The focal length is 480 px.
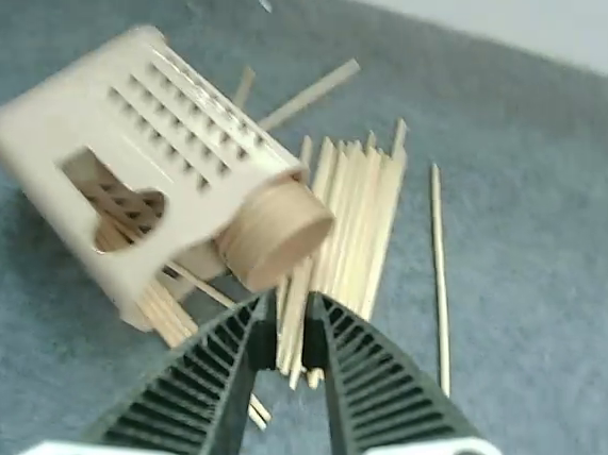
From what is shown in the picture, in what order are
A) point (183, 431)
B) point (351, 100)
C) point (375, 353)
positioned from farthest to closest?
point (351, 100) > point (375, 353) > point (183, 431)

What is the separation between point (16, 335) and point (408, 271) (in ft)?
0.878

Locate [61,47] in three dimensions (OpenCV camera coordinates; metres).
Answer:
(-0.208, -0.155, 0.414)

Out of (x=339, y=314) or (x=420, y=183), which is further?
(x=420, y=183)

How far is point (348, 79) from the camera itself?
1.404 ft

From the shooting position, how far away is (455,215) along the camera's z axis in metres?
0.378

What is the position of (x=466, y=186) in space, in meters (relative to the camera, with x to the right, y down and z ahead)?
(0.133, -0.034, 0.390)

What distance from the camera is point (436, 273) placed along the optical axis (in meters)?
0.357

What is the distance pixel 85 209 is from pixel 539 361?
314mm

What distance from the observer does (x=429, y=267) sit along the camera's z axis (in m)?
0.358

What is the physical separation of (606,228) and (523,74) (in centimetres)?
16.2

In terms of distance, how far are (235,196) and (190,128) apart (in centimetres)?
5.8

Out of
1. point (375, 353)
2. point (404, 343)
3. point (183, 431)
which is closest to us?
point (183, 431)

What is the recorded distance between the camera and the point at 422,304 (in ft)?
1.134

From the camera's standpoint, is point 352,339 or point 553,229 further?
point 553,229

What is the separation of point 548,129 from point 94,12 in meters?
0.419

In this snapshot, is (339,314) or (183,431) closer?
(183,431)

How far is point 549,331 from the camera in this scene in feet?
1.133

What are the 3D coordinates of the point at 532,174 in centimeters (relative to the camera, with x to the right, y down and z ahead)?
(19.2, -4.4, 39.9)

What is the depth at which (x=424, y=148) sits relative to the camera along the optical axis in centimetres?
40.3

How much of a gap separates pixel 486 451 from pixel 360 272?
0.277 metres

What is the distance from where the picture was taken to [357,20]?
0.459m

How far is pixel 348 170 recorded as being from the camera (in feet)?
1.269
